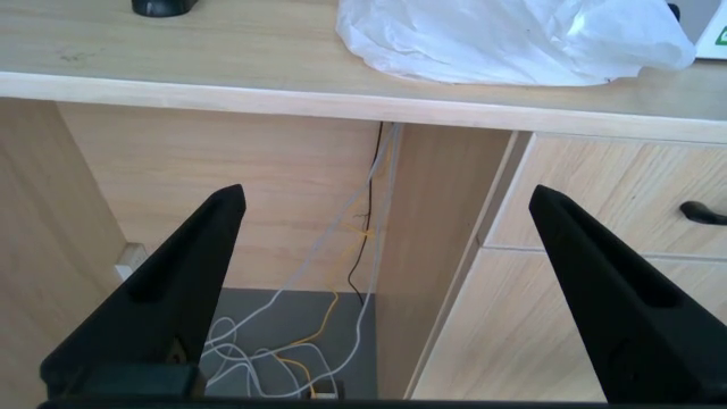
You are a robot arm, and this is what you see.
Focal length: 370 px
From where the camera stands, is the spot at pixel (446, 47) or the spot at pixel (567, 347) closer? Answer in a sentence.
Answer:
Of the spot at pixel (446, 47) and the spot at pixel (567, 347), the shallower in depth is the spot at pixel (446, 47).
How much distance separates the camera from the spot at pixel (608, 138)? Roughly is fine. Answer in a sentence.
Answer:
The z-distance from the camera to the spot at pixel (608, 138) is 0.28 m.
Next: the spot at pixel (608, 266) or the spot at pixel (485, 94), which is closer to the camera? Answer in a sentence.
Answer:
From the camera's viewpoint, the closer of the spot at pixel (608, 266) and the spot at pixel (485, 94) is the spot at pixel (608, 266).
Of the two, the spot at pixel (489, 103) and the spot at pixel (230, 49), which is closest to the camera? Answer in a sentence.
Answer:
Looking at the spot at pixel (489, 103) and the spot at pixel (230, 49), what sits nearer the lens is the spot at pixel (489, 103).
